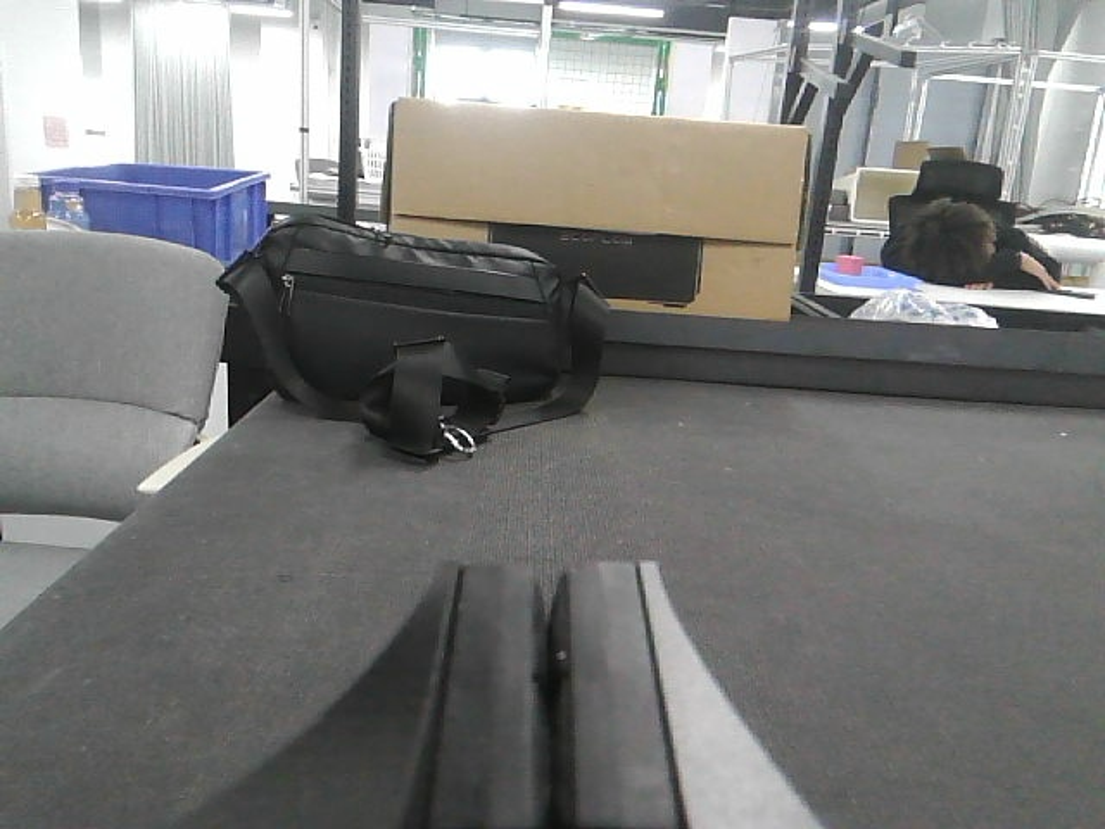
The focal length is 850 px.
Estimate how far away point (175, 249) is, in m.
1.19
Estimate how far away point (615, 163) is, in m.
0.92
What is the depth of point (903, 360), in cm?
94.3
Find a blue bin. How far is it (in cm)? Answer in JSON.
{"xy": [209, 208], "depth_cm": 146.9}
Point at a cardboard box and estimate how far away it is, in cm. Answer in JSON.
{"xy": [624, 194], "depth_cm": 92.8}
